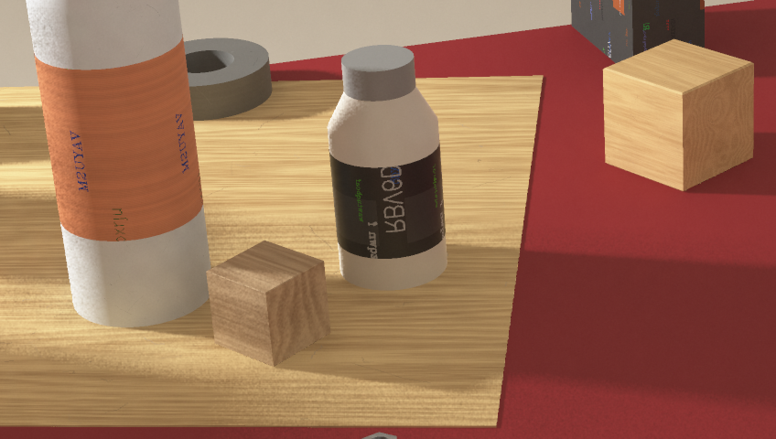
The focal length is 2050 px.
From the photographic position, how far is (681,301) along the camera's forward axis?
841mm

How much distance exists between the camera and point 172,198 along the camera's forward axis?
32.92 inches

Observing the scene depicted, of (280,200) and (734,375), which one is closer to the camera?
(734,375)

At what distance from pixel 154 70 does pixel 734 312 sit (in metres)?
0.252

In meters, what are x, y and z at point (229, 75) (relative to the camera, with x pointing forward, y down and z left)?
(1.050, -0.074, 0.081)

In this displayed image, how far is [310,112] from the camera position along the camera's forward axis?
104.7 centimetres

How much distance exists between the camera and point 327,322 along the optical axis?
2.730 ft

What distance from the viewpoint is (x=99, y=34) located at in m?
0.796

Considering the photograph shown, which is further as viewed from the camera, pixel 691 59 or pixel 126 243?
pixel 691 59

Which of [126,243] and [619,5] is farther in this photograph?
[619,5]

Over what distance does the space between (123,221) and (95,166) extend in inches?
1.02

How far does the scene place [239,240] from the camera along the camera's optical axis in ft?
3.015

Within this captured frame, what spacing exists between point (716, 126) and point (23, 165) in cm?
33.9

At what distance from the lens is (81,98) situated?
2.654 feet

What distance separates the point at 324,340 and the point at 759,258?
0.190 metres

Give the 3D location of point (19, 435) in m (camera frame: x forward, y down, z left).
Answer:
(0.782, 0.082, 0.140)

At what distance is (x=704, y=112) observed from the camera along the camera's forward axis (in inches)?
36.46

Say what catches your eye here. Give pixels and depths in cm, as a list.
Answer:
- bottle [386, 174]: 84.2 cm
